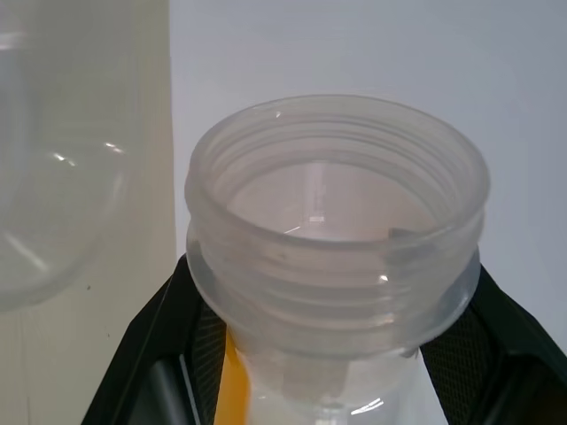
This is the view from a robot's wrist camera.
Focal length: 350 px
Relative to the camera, pixel x=500, y=369 sits at a depth of 60 millimetres.
A string stretched from pixel x=491, y=397 to pixel x=128, y=345 would measure 65 millimetres.
In this image, the depth of pixel x=491, y=397 is roughly 61 millimetres.
The distance between the lens and pixel x=519, y=315 is 63 millimetres.
